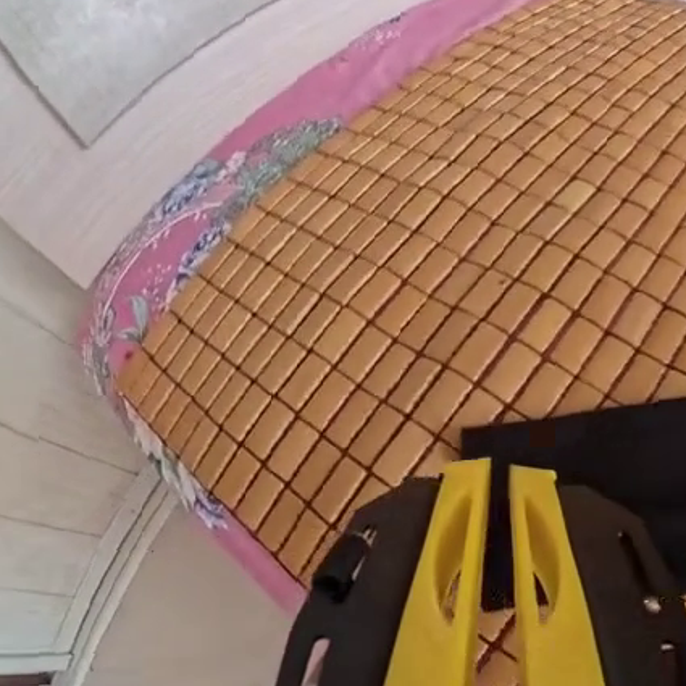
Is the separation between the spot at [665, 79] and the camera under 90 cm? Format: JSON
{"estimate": true}
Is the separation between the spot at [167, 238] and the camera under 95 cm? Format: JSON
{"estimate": true}
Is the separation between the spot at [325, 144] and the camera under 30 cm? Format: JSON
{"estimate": false}
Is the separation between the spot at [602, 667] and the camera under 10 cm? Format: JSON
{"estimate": true}
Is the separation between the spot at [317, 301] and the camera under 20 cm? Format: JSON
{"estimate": false}
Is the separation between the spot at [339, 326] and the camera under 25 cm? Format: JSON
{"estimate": false}
